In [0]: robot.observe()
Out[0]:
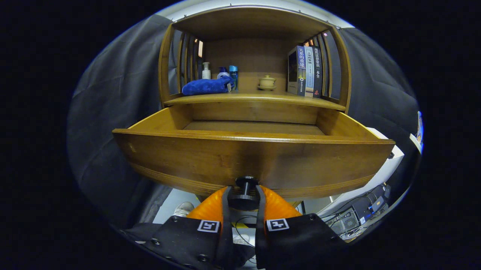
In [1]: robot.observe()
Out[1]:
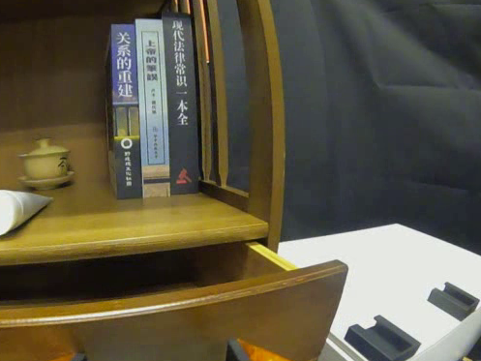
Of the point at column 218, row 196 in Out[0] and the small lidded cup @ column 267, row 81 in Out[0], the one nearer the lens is the point at column 218, row 196 in Out[0].
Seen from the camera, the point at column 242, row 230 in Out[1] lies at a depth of 0.26 metres.
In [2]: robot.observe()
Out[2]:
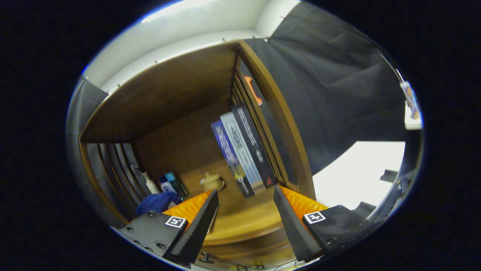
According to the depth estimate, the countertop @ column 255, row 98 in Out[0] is 0.30 metres from the camera.
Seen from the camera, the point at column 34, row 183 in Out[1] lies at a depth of 0.38 metres.
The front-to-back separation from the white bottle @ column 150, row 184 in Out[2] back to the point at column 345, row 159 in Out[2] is 0.10 metres.
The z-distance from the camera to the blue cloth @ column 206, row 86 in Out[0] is 0.38 metres.
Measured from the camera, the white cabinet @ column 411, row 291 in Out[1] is 0.39 metres away.
